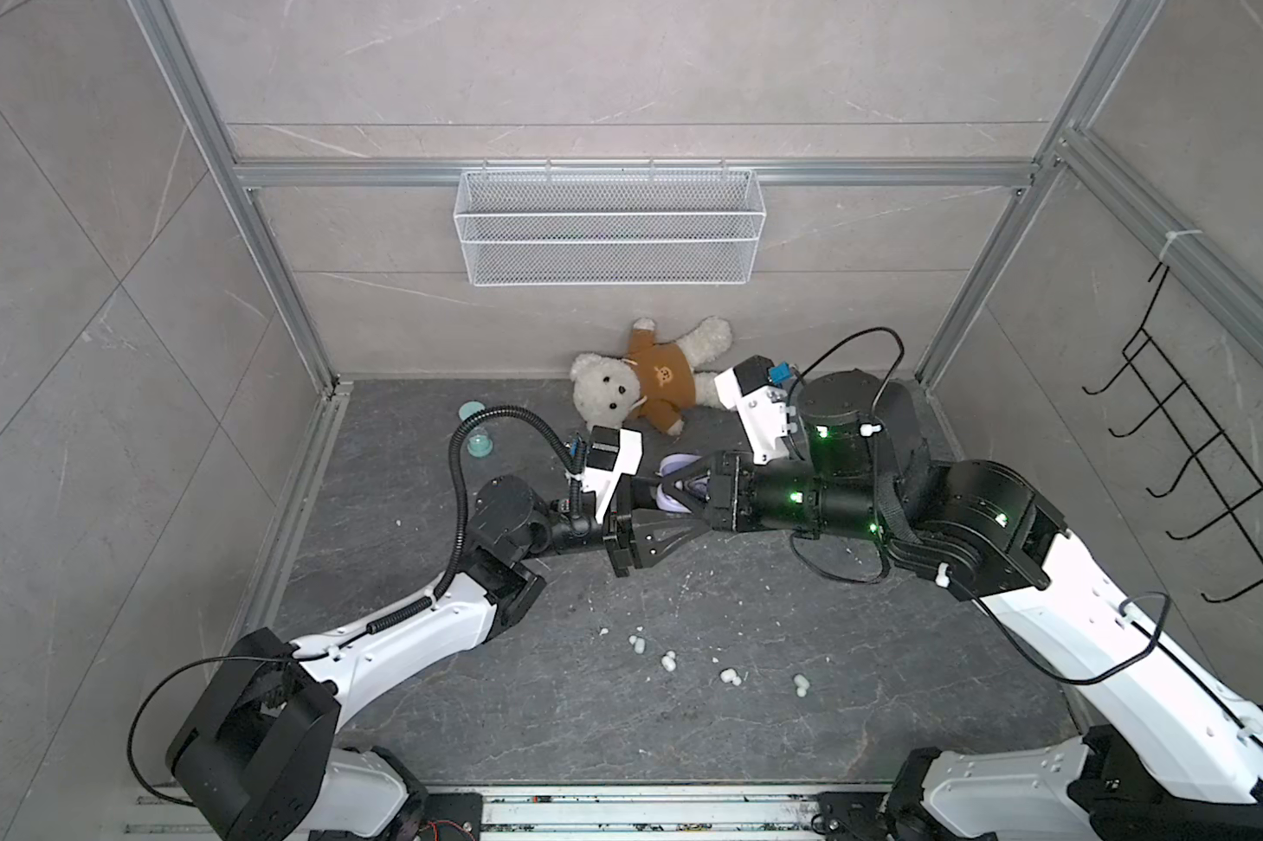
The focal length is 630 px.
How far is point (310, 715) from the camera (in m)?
0.418
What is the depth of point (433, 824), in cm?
74.4
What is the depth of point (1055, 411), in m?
0.949
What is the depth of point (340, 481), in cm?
108.2
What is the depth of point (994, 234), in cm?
102.7
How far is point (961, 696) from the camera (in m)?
0.852
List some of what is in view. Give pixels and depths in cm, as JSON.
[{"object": "white teddy bear brown shirt", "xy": [608, 391], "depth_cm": 108.9}, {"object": "white wire mesh basket", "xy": [504, 222], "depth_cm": 91.9}]
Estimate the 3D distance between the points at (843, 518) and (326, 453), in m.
0.950
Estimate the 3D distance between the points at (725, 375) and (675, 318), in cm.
64.7
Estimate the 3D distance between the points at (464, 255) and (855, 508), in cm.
67.4
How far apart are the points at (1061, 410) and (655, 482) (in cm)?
71.3
